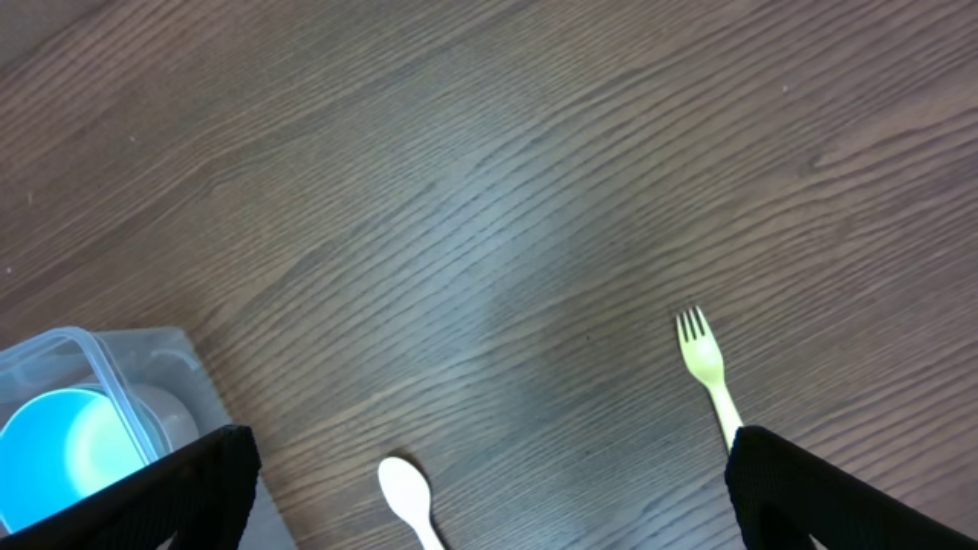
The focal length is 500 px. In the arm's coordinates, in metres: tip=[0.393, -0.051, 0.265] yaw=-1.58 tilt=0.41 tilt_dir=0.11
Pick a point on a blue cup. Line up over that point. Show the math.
Blue cup: at (69, 452)
Going straight down, the gripper lands at: (505, 313)
Error right in the picture ≈ -0.327 m
Error up in the picture ≈ -0.108 m
Picture right, in the arm's axes = (cos(yaw), sin(yaw)) = (cos(-1.58), sin(-1.58)) = (-0.009, -1.000)
Picture up, in the arm's axes = (-sin(yaw), cos(yaw)) = (1.000, -0.009)
Move = error right · picture right + error up · picture up = -0.327 · (-0.009, -1.000) + (-0.108) · (1.000, -0.009) = (-0.105, 0.328) m
New position = tip + move = (0.393, -0.051) + (-0.105, 0.328) = (0.288, 0.277) m
Length of the move = √((-0.105)² + 0.328²) = 0.344 m
Lined up before the move (within 0.02 m)? 0.344 ≥ 0.02, so no
